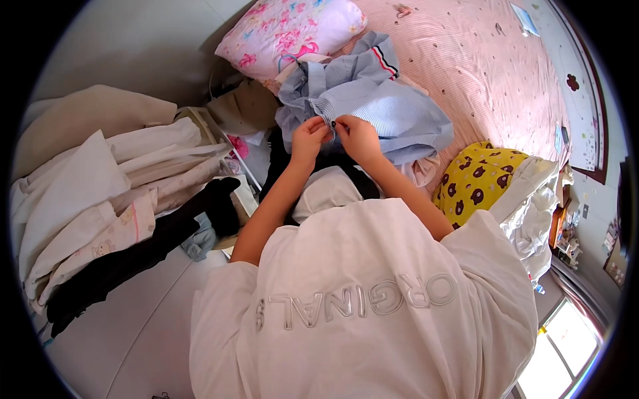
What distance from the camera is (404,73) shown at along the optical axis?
537 mm

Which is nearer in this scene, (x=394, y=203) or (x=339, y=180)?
(x=394, y=203)

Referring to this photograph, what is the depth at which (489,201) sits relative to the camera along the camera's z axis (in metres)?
0.39

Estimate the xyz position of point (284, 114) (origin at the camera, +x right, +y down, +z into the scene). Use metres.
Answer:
(-0.111, -0.284, 0.568)

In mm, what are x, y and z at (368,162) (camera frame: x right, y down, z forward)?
(79, -77, 331)

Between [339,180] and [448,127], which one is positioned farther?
[448,127]

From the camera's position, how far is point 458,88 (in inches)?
21.61

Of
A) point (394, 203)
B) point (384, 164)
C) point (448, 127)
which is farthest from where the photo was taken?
point (448, 127)

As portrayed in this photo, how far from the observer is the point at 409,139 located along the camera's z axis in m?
0.48

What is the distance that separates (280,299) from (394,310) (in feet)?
0.34

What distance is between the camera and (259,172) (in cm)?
114.5

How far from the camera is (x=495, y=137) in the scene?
0.62 m

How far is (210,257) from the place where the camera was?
80.9cm

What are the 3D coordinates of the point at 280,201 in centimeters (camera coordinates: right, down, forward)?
(-7.1, -1.2, 34.8)

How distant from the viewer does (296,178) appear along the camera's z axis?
1.165ft

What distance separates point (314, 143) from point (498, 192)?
459 millimetres

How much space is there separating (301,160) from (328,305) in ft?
0.84

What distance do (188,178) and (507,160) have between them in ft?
2.82

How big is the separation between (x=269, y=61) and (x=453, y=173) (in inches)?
26.91

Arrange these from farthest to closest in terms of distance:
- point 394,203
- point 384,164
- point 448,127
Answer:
point 448,127
point 384,164
point 394,203

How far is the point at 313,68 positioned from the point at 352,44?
22.4 centimetres

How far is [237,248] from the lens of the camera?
33.6 cm

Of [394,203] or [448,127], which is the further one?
[448,127]
